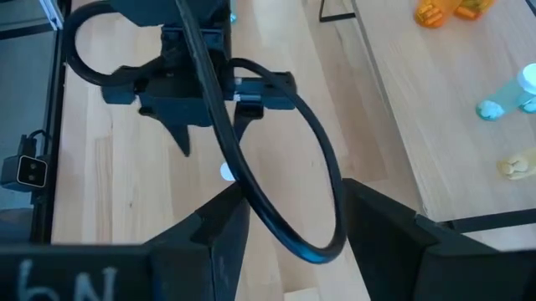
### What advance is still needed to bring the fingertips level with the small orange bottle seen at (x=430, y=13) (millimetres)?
255 mm.

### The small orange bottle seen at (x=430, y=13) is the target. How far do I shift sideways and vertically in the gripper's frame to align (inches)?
Right: 7.1 in, then up: 3.7 in.

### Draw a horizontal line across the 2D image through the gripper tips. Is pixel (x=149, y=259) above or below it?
Below.

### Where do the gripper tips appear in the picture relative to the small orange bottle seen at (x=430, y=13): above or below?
Below.

